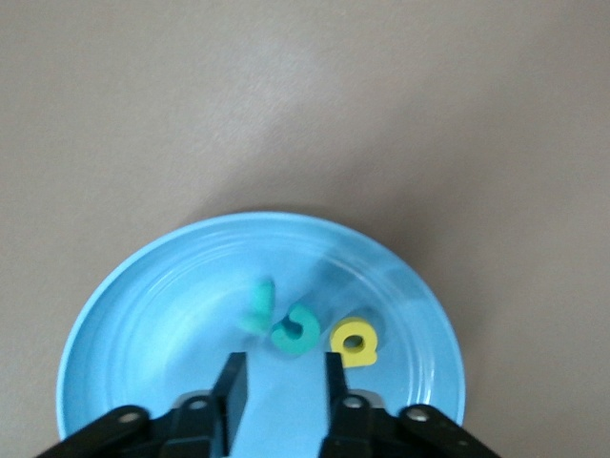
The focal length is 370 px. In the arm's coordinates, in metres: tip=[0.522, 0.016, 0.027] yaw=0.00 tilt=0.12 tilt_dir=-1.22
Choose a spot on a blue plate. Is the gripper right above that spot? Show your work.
Blue plate: pixel (153, 338)
Going straight down, the gripper lands at: (285, 344)
Error right in the image ≈ -0.068 m
Error up in the image ≈ 0.004 m
Image right, in the arm's axes = (cos(yaw), sin(yaw)) = (cos(0.00), sin(0.00)) = (1.000, 0.000)
Image up, in the arm's axes = (-sin(yaw), cos(yaw)) = (0.000, 1.000)
Move = error right × image right + error up × image up = -0.068 × (1.000, 0.000) + 0.004 × (0.000, 1.000) = (-0.068, 0.004) m
Goal = tip + move = (0.522, 0.016) + (-0.068, 0.004) = (0.454, 0.020) m
Length of the move = √((-0.068)² + 0.004²) = 0.068 m
Lined up (within 0.02 m)? 0.068 ≥ 0.02, so no
